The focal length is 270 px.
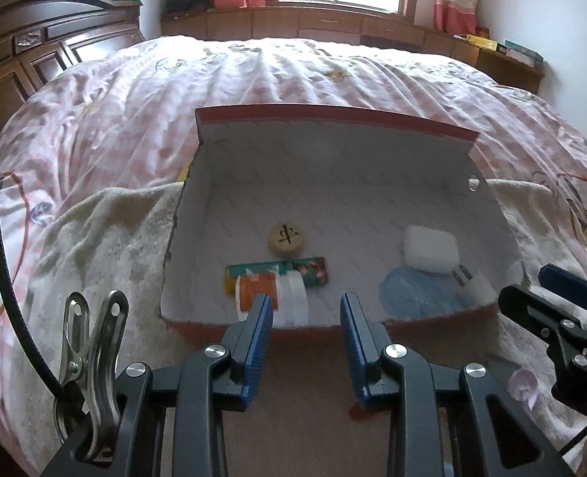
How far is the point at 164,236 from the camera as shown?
23.4cm

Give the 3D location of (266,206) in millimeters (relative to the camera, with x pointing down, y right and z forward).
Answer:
(-31, -26, 255)

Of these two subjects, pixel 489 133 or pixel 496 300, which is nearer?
pixel 496 300

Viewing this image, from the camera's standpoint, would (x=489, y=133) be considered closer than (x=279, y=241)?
No

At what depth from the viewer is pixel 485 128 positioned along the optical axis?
0.357 m

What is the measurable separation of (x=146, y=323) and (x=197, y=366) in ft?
0.484

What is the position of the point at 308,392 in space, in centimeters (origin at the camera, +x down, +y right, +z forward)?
(10.6, 0.9, 16.4)

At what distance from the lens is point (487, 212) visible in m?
0.217

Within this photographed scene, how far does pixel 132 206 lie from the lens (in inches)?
9.74

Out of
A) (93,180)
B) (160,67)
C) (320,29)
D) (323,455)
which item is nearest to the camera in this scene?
(323,455)

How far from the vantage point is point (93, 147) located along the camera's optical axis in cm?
34.8

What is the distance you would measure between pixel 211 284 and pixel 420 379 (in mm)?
176

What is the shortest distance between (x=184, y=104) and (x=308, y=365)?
16.40 inches

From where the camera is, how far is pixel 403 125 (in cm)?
21.5

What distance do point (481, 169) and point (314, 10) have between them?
2.138 m

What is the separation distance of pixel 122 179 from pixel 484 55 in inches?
101.34

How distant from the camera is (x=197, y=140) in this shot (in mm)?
336

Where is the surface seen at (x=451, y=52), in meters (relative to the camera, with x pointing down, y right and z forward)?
(-1.729, 1.436, 1.716)

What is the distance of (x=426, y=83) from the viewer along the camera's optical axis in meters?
0.443

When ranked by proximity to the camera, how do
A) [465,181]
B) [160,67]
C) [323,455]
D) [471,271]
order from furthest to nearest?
[160,67] > [465,181] > [471,271] > [323,455]

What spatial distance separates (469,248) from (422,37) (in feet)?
8.187

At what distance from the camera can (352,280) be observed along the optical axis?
0.211 meters

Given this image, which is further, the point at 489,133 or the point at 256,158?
the point at 489,133
